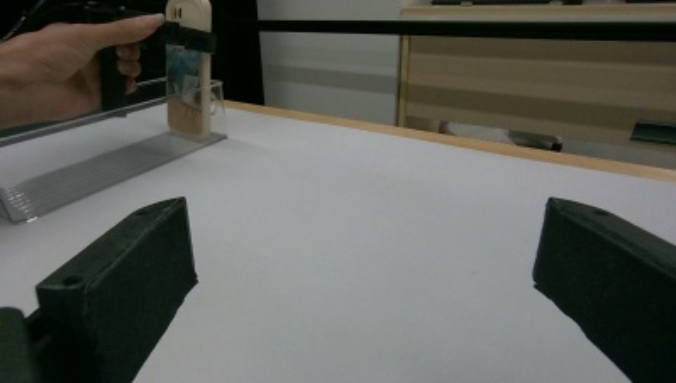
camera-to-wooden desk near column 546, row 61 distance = 125.7 cm
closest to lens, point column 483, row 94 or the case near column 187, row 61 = the case near column 187, row 61
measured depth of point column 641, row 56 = 112.5 cm
